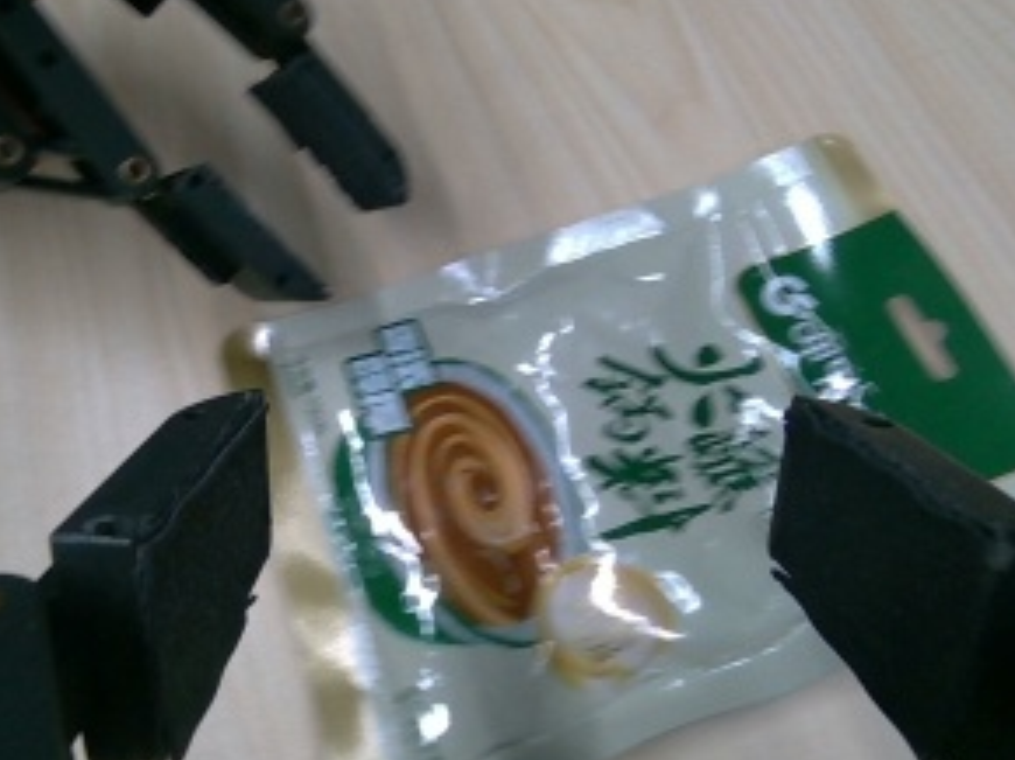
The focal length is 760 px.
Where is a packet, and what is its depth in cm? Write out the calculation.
Location: (537, 401)
Edge pixels: (295, 591), (994, 354)
Size in the image = sqrt((994 - 295)^2 + (591 - 354)^2) = 738 px
Real size ≈ 19.1 cm
Depth = focal length * real size / size in the image = 760 * 19.1 / 738 = 19.7 cm
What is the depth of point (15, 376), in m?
0.210
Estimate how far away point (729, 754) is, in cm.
16.7
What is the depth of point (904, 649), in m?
0.076
